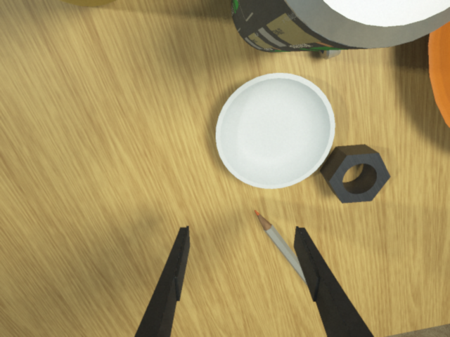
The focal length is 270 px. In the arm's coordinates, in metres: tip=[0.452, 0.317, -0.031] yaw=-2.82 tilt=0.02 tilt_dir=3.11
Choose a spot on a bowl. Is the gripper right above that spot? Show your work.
Bowl: pixel (275, 130)
Spot straight below the gripper: (236, 189)
Gap right in the picture ≈ 0.027 m
Gap up in the picture ≈ 0.050 m
Picture right, in the arm's axes = (cos(yaw), sin(yaw)) = (cos(-2.82), sin(-2.82)) = (-0.949, -0.316)
Picture up, in the arm's axes = (-sin(yaw), cos(yaw)) = (0.316, -0.949)
Move = gap right × picture right + gap up × picture up = 0.027 × (-0.949, -0.316) + 0.050 × (0.316, -0.949) = (-0.010, -0.056) m
New position = tip + move = (0.452, 0.317) + (-0.010, -0.056) = (0.442, 0.261) m
Distance to move = √((-0.010)² + (-0.056)²) = 0.057 m
Lined up (within 0.02 m)? 0.057 ≥ 0.02, so no
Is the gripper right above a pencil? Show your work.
Pencil: pixel (281, 245)
Spot straight below the gripper: (236, 189)
Gap right in the picture ≈ 0.040 m
Gap up in the picture ≈ -0.049 m
Picture right, in the arm's axes = (cos(yaw), sin(yaw)) = (cos(-2.82), sin(-2.82)) = (-0.949, -0.316)
Picture up, in the arm's axes = (-sin(yaw), cos(yaw)) = (0.316, -0.949)
Move = gap right × picture right + gap up × picture up = 0.040 × (-0.949, -0.316) + (-0.049) × (0.316, -0.949) = (-0.053, 0.034) m
New position = tip + move = (0.452, 0.317) + (-0.053, 0.034) = (0.399, 0.351) m
Distance to move = √((-0.053)² + 0.034²) = 0.063 m
Lined up (within 0.02 m)? 0.063 ≥ 0.02, so no
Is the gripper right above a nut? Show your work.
Nut: pixel (363, 181)
Spot straight below the gripper: (236, 189)
Gap right in the picture ≈ 0.098 m
Gap up in the picture ≈ 0.012 m
Picture right, in the arm's axes = (cos(yaw), sin(yaw)) = (cos(-2.82), sin(-2.82)) = (-0.949, -0.316)
Picture up, in the arm's axes = (-sin(yaw), cos(yaw)) = (0.316, -0.949)
Move = gap right × picture right + gap up × picture up = 0.098 × (-0.949, -0.316) + 0.012 × (0.316, -0.949) = (-0.089, -0.042) m
New position = tip + move = (0.452, 0.317) + (-0.089, -0.042) = (0.363, 0.275) m
Distance to move = √((-0.089)² + (-0.042)²) = 0.098 m
Lined up (within 0.02 m)? 0.098 ≥ 0.02, so no
